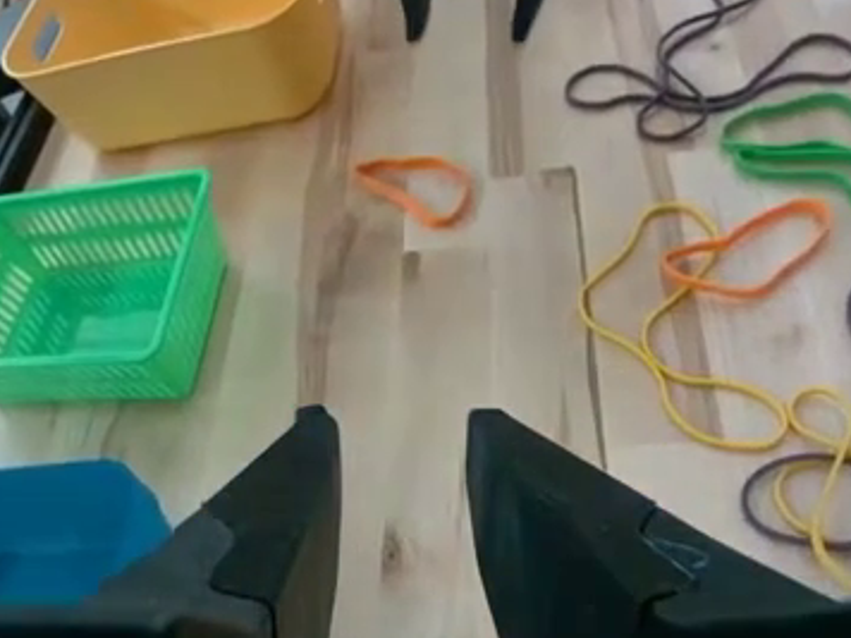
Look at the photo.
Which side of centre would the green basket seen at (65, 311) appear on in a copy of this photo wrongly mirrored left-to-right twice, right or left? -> left
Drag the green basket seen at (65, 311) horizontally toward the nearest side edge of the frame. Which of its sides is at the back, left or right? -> right
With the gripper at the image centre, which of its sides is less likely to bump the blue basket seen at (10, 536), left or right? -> right
